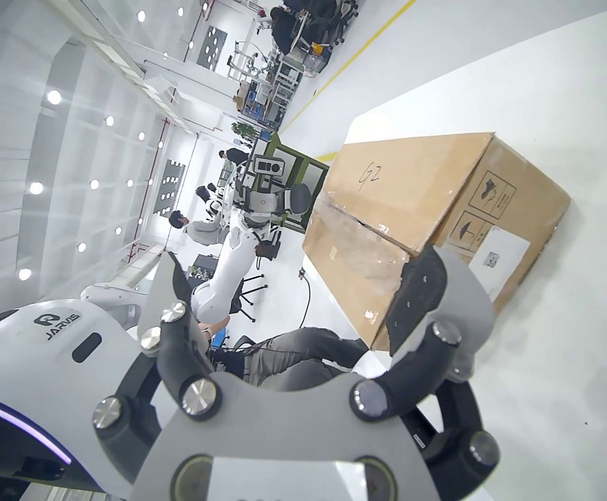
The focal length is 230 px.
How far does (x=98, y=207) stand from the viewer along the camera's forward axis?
4837 mm

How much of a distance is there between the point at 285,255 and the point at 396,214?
288.0 centimetres

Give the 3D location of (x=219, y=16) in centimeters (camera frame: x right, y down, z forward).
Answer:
(-199.1, -551.1, 519.1)

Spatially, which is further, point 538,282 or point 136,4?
point 136,4

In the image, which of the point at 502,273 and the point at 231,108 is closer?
the point at 502,273

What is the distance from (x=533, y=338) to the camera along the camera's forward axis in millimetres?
236

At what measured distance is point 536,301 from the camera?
244 mm

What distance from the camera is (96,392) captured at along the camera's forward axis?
1.043ft

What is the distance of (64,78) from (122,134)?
1.672 meters

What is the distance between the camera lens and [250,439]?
49 millimetres

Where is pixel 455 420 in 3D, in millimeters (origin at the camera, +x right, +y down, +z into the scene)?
(48, 56, 64)

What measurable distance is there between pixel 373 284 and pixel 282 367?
3.204 ft

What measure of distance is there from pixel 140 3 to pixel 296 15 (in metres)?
3.216

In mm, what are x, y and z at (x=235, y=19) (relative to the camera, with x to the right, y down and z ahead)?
(-1604, -5439, 5224)

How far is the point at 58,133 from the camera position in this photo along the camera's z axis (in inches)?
139.75

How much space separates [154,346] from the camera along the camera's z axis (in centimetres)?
7.3

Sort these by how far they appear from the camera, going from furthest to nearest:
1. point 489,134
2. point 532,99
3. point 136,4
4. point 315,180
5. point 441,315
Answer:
point 136,4
point 315,180
point 532,99
point 489,134
point 441,315

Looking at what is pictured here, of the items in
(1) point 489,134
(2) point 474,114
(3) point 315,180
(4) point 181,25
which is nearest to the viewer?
(1) point 489,134

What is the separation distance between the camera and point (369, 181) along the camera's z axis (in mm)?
338

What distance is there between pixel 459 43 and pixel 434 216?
1.842 m

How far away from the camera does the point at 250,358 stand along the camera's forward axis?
3.739 ft

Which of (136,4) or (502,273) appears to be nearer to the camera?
(502,273)
